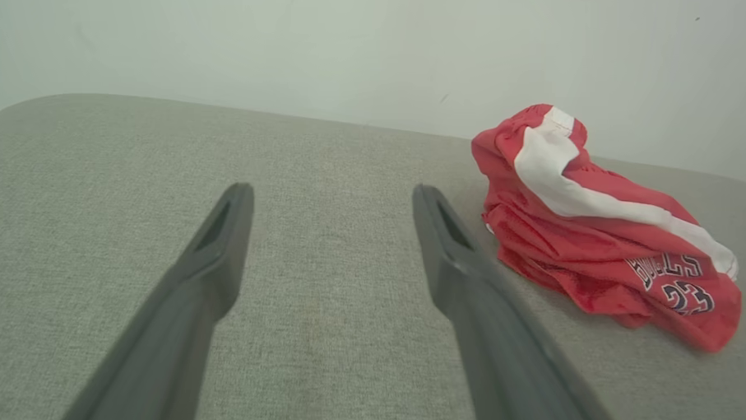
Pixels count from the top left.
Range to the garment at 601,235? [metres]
0.247 m

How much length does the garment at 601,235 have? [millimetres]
205 mm

